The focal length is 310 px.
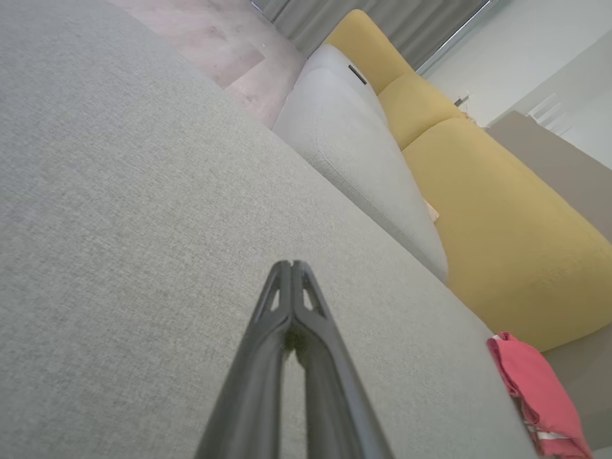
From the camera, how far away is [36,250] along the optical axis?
5.45 inches

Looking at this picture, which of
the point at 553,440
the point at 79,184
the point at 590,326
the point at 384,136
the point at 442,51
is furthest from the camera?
the point at 442,51

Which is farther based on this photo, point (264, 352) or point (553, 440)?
point (553, 440)

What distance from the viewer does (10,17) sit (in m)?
0.217

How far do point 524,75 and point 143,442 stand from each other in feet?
8.008

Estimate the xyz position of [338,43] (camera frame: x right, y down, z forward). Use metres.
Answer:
(0.270, -1.547, 2.644)

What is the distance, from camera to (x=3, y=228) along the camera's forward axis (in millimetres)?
134

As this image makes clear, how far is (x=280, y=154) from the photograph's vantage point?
0.396m

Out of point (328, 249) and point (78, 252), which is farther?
point (328, 249)

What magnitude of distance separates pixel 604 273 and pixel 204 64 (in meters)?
1.562

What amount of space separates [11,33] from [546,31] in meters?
2.742

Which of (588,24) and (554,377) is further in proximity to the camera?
(588,24)

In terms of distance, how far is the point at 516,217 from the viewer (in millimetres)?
904

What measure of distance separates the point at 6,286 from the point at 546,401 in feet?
2.133

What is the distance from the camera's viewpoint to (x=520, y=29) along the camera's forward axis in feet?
7.522

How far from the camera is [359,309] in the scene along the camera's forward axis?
29.7cm

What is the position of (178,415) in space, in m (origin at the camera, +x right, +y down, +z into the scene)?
(-0.063, 0.092, 0.145)

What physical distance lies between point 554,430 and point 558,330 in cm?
50.5

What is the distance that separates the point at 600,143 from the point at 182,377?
209.8 centimetres

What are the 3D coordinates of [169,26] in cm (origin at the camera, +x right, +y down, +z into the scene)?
(-60.4, -89.9, 135.3)

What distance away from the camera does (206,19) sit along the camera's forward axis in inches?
70.42

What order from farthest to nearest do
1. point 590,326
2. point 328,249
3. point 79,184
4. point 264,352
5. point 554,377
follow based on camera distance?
point 590,326
point 554,377
point 328,249
point 79,184
point 264,352

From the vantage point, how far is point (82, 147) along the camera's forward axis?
188 millimetres
